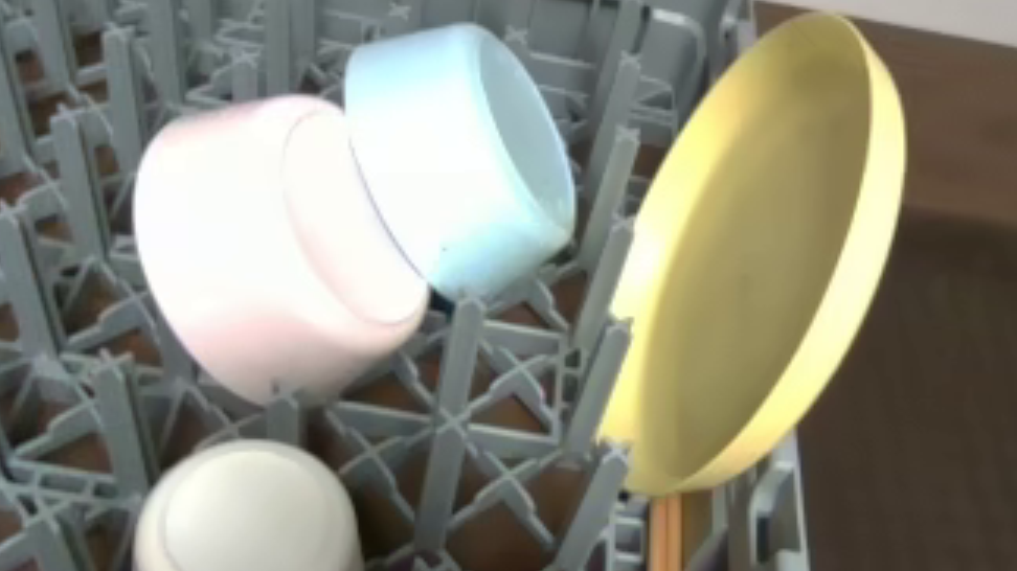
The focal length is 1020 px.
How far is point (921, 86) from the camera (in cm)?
67.0
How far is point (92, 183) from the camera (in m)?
0.414
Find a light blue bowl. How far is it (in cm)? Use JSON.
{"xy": [459, 149], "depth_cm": 37.0}
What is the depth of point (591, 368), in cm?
37.7
